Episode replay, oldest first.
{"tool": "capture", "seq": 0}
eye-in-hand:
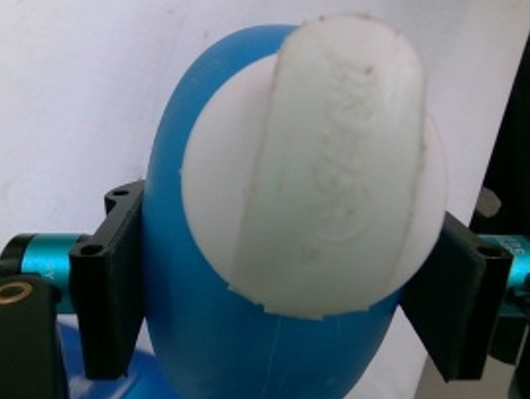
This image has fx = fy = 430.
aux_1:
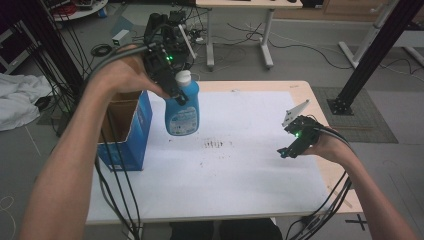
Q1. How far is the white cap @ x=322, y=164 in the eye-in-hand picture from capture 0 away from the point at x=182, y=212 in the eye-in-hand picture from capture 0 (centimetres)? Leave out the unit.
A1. 3.1

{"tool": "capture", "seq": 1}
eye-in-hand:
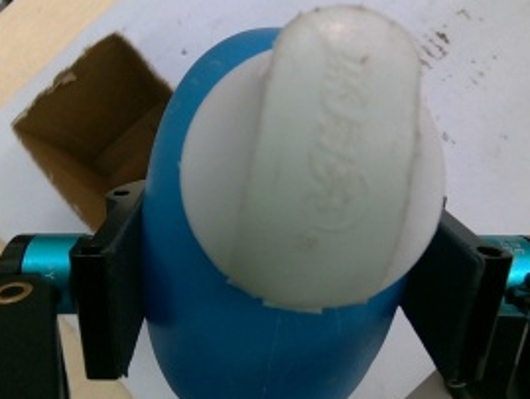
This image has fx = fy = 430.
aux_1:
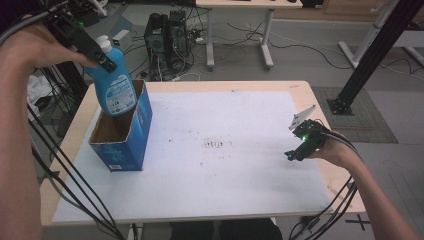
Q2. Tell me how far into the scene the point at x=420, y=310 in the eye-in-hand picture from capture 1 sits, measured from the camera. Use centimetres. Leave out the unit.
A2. 9.8

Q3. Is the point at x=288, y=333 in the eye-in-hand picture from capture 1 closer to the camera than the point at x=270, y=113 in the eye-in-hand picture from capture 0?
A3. No

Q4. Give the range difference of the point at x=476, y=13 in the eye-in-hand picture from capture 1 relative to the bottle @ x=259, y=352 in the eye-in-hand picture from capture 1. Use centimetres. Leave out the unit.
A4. 37.4

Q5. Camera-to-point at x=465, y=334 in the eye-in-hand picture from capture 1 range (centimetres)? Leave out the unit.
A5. 8.3

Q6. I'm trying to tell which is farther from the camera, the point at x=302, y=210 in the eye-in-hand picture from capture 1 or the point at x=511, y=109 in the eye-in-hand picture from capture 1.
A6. point at x=511, y=109 in the eye-in-hand picture from capture 1

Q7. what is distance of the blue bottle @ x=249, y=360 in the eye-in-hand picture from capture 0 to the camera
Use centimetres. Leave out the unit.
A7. 8.2

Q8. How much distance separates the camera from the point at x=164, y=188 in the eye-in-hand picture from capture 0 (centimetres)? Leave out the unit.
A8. 8.2

